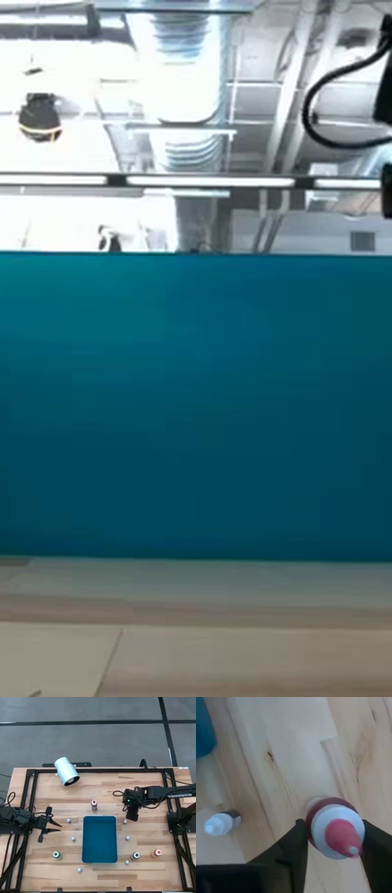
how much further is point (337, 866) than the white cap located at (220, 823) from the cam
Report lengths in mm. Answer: 43
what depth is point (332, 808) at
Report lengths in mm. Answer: 88
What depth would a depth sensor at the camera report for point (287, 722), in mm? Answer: 182
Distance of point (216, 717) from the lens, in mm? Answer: 181
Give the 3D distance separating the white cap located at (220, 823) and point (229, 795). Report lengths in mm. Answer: 47
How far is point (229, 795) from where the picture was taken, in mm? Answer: 183
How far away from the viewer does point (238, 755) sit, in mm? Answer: 182
